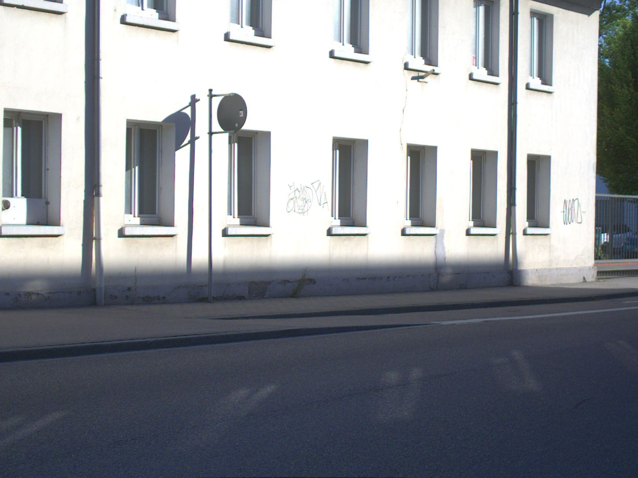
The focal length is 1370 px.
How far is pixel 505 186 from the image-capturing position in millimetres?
27685

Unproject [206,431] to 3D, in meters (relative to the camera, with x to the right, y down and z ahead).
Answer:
(-0.79, 1.35, 9.63)

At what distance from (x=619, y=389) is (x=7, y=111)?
899 cm

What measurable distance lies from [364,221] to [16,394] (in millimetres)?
13733

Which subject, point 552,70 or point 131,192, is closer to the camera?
point 131,192

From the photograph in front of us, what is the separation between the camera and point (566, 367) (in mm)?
14412

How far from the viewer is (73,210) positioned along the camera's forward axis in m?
18.7

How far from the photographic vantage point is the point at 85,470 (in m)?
8.08

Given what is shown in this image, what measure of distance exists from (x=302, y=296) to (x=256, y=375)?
966 cm

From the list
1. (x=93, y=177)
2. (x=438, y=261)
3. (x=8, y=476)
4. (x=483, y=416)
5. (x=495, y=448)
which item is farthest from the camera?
(x=438, y=261)

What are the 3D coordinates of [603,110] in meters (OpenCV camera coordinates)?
(6.37, -2.85, 30.69)

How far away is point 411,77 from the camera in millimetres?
24880

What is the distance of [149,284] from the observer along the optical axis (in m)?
19.8

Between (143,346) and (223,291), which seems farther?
(223,291)

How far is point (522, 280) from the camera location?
28.0 metres

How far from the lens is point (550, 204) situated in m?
29.5

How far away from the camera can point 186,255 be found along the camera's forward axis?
20425 mm

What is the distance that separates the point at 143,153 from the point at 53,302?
2.88 metres

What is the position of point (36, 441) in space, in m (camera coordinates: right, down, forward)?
(-1.84, 1.32, 8.89)

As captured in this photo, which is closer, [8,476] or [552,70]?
[8,476]

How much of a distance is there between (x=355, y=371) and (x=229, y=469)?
5252 millimetres

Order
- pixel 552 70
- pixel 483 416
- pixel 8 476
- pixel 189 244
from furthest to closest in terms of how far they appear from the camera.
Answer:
pixel 552 70, pixel 189 244, pixel 483 416, pixel 8 476

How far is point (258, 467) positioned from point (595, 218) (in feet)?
76.1
